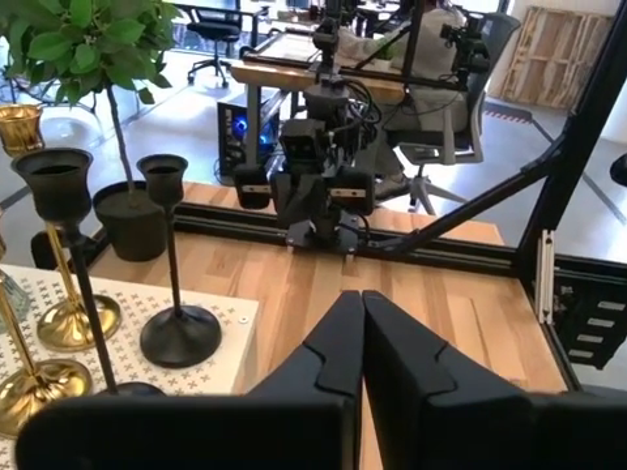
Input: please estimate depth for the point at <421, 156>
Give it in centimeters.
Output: 254.0 cm
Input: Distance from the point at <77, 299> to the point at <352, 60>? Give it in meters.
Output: 2.090 m
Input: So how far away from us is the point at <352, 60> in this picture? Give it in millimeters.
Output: 2188 mm
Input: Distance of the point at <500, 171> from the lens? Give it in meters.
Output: 3.320 m
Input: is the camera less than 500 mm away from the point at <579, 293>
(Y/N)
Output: N
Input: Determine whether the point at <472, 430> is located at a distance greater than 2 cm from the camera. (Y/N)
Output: Y
